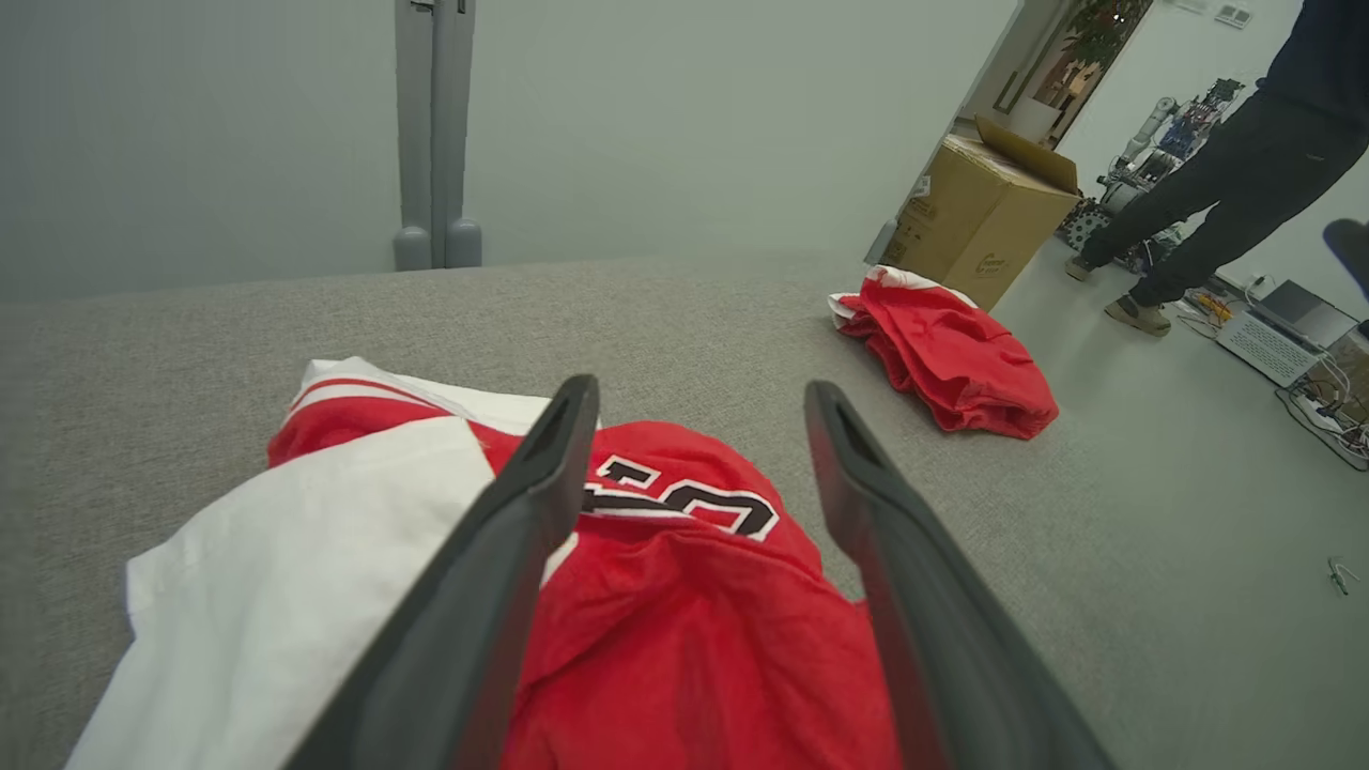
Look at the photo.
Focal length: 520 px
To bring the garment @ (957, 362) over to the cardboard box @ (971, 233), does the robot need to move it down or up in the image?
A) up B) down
A)
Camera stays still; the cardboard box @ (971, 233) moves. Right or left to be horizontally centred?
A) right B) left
B)
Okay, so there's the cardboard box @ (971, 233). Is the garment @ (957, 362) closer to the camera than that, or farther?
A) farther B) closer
B)
